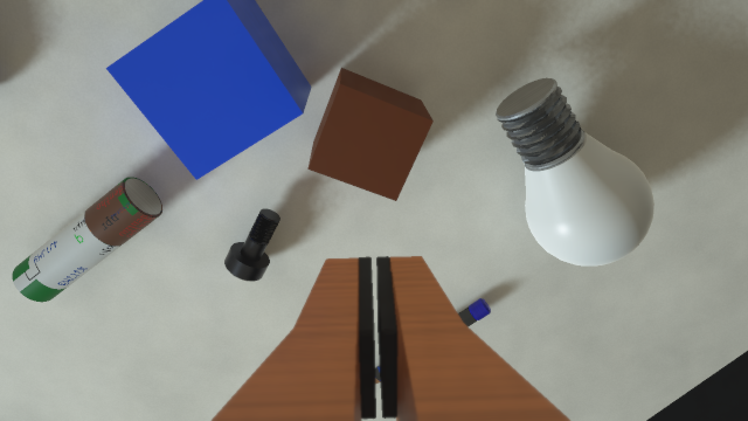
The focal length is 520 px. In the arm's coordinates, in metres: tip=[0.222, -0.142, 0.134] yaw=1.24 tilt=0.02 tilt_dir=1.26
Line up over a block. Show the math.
Block: at (369, 135)
Going straight down, the gripper lands at: (361, 139)
Gap right in the image ≈ 0.004 m
Gap up in the image ≈ 0.001 m
Image right, in the arm's axes = (cos(yaw), sin(yaw)) = (cos(1.24), sin(1.24)) = (0.325, 0.946)
Image up, in the arm's axes = (-sin(yaw), cos(yaw)) = (-0.946, 0.325)
Move = gap right * image right + gap up * image up = 0.004 * (0.325, 0.946) + 0.001 * (-0.946, 0.325) = (0.000, 0.004) m
Target = tip + move = (0.222, -0.142) + (0.000, 0.004) = (0.222, -0.138) m
Length of the move = sqrt(0.000^2 + 0.004^2) = 0.004 m
Lined up before moving (within 0.02 m)? 0.004 < 0.02, so yes
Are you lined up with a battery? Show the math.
Battery: at (88, 240)
Going straight down, the gripper lands at: (361, 139)
Gap right in the image ≈ -0.116 m
Gap up in the image ≈ -0.045 m
Image right, in the arm's axes = (cos(yaw), sin(yaw)) = (cos(1.24), sin(1.24)) = (0.325, 0.946)
Image up, in the arm's axes = (-sin(yaw), cos(yaw)) = (-0.946, 0.325)
Move = gap right * image right + gap up * image up = -0.116 * (0.325, 0.946) + (-0.045) * (-0.946, 0.325) = (0.005, -0.124) m
Target = tip + move = (0.222, -0.142) + (0.005, -0.124) = (0.227, -0.266) m
Length of the move = sqrt(0.005^2 + (-0.124)^2) = 0.124 m
Lined up (within 0.02 m)? 0.124 >= 0.02, so no
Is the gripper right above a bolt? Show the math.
Bolt: at (251, 252)
Going straight down, the gripper lands at: (361, 139)
Gap right in the image ≈ -0.049 m
Gap up in the image ≈ -0.057 m
Image right, in the arm's axes = (cos(yaw), sin(yaw)) = (cos(1.24), sin(1.24)) = (0.325, 0.946)
Image up, in the arm's axes = (-sin(yaw), cos(yaw)) = (-0.946, 0.325)
Move = gap right * image right + gap up * image up = -0.049 * (0.325, 0.946) + (-0.057) * (-0.946, 0.325) = (0.038, -0.065) m
Target = tip + move = (0.222, -0.142) + (0.038, -0.065) = (0.260, -0.207) m
Length of the move = sqrt(0.038^2 + (-0.065)^2) = 0.075 m
Lined up (within 0.02 m)? 0.075 >= 0.02, so no
